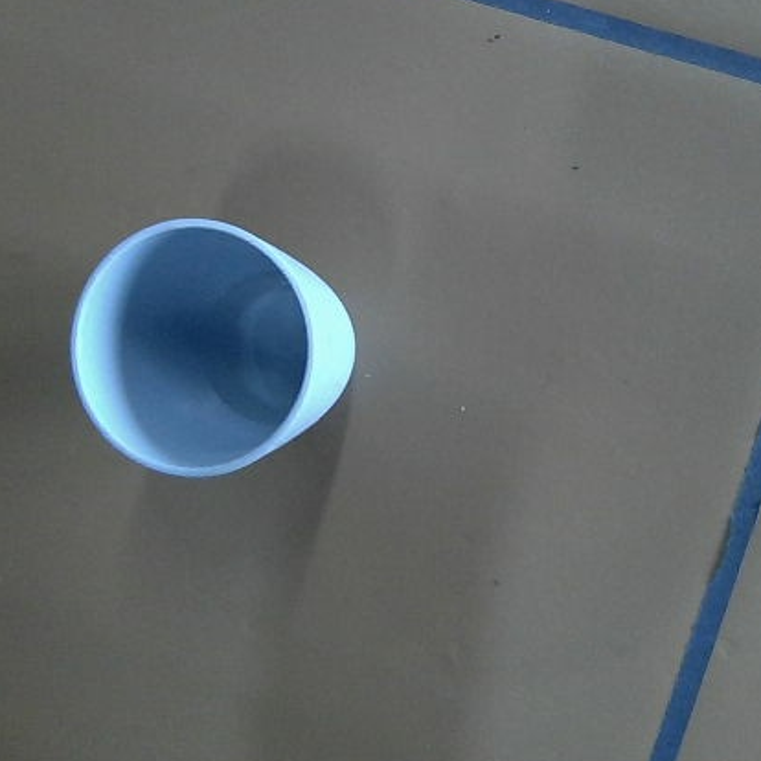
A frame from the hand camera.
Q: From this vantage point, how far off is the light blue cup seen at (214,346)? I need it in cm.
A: 34.6 cm.
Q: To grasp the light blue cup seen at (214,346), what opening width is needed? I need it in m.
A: About 0.081 m, judging by the image.
